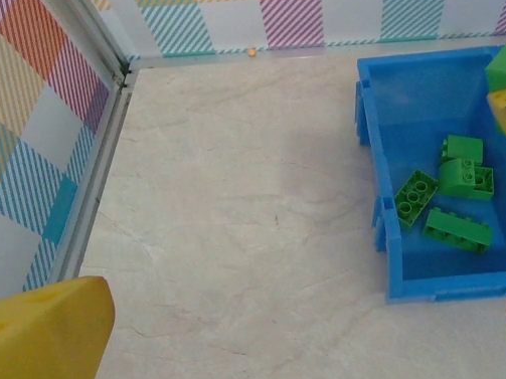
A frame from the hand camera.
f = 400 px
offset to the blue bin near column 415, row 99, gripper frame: Right 13.1 centimeters, then down 8.1 centimeters, then forward 37.9 centimeters.
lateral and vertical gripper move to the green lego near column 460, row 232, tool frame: Right 15.6 centimeters, then down 17.9 centimeters.
